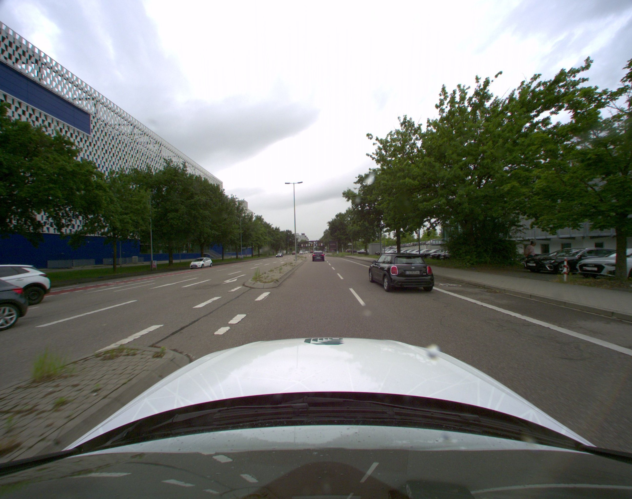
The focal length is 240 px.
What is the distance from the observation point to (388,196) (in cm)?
1922

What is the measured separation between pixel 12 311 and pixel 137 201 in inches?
1016

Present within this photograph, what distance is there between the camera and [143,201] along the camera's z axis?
26.0 m

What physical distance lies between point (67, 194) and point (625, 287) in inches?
1194

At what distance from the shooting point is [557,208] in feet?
31.6

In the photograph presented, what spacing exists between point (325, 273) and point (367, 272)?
289 centimetres

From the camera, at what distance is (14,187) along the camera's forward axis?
17.5 meters

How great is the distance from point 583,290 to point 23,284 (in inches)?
625

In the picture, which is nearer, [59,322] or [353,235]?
[59,322]

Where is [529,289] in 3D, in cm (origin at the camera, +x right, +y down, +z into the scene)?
(716, 138, 809)

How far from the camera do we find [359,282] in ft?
36.7

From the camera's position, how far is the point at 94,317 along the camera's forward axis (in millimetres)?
6251

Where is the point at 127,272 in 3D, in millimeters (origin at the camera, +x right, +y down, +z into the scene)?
(-22430, 2797, 27530)

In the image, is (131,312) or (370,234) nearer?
(131,312)

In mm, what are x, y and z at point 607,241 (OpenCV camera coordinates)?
(31112, -746, 25614)

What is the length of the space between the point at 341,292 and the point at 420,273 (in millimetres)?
2755

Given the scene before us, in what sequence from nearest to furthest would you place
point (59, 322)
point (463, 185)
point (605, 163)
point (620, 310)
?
point (620, 310), point (59, 322), point (605, 163), point (463, 185)

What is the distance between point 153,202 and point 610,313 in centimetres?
4245

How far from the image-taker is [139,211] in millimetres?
26090

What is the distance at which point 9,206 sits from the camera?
1693 centimetres

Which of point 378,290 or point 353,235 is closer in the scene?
point 378,290

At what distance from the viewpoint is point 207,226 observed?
37247 millimetres

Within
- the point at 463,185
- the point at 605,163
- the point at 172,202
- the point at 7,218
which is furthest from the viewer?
the point at 172,202
